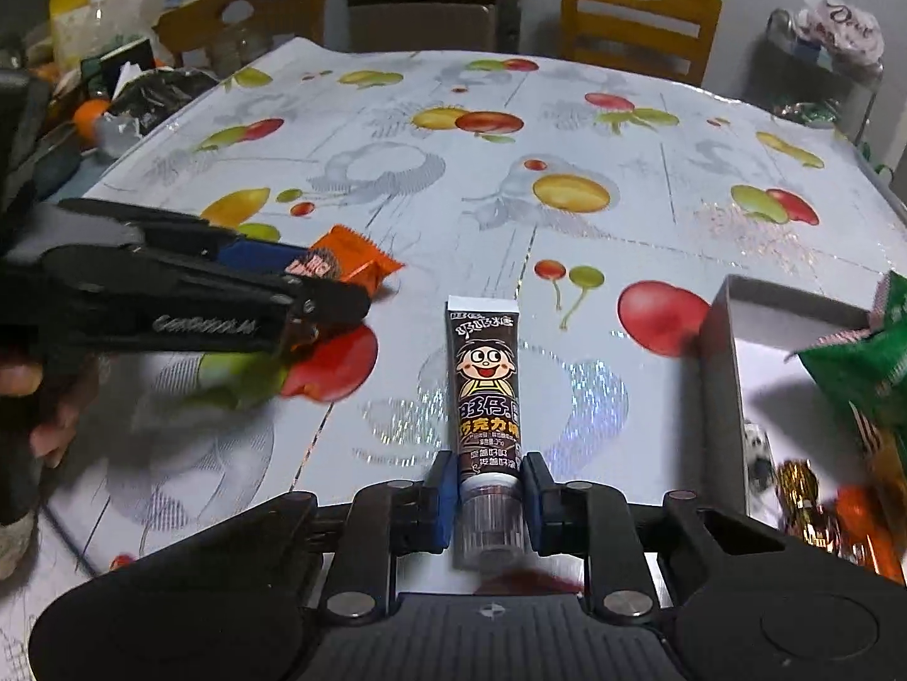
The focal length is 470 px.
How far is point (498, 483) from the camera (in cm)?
13.4
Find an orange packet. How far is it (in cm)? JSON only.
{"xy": [343, 254], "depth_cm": 21.3}
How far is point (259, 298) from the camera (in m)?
0.137
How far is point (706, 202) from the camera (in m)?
0.318
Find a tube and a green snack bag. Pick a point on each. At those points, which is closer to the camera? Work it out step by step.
Tube: pixel (479, 326), depth ≈ 19.3 cm
Green snack bag: pixel (871, 379), depth ≈ 14.2 cm
Comparison: 14.2 < 19.3
Closer to the camera: green snack bag
